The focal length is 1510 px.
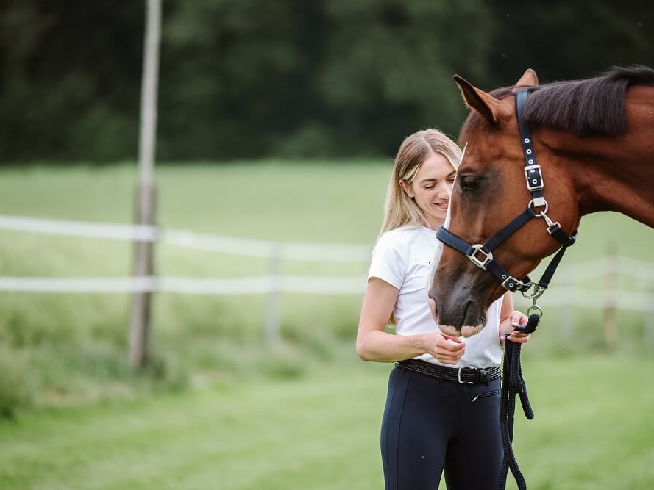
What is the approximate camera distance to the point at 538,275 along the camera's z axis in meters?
27.3

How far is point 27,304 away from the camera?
1530 cm

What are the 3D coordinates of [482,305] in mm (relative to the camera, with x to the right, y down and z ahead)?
(487, 189, 4726)

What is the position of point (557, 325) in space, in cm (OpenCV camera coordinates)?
(416, 146, 2719)

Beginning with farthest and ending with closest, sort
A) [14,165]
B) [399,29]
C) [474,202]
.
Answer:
[399,29], [14,165], [474,202]

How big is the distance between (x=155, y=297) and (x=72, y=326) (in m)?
2.53

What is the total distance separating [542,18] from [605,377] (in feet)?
134

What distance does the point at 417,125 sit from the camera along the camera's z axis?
55688 mm

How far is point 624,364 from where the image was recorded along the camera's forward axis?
70.5 ft

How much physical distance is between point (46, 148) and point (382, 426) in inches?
1814

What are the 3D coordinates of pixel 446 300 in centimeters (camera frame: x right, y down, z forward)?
(37, 17, 465)

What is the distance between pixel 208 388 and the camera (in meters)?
14.5

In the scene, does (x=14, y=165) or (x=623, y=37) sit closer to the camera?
(x=623, y=37)

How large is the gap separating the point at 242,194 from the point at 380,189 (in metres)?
5.38

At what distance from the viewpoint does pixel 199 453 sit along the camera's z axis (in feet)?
34.6

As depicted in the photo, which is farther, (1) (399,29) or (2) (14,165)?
(1) (399,29)

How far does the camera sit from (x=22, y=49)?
169 ft

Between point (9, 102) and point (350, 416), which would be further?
point (9, 102)

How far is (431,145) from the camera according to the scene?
5.30m

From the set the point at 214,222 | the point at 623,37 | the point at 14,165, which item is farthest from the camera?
the point at 14,165

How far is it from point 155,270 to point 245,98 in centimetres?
4734

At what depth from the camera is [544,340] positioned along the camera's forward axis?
23.8m

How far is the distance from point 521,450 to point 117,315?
6.75 meters
